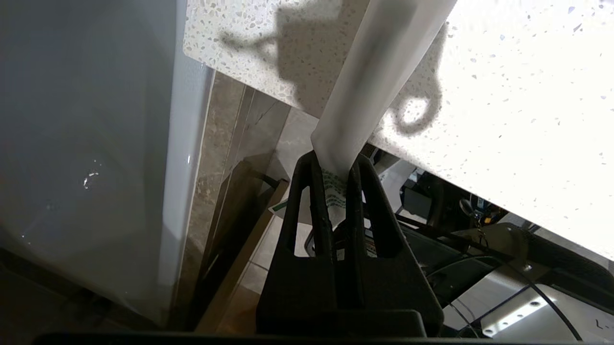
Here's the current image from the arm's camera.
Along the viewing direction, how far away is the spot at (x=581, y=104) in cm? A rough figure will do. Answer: 22
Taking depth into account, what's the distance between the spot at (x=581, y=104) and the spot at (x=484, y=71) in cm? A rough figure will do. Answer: 7
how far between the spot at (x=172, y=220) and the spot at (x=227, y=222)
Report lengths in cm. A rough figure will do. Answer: 21
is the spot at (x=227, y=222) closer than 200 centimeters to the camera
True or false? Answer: true
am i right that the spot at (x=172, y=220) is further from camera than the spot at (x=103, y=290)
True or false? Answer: false
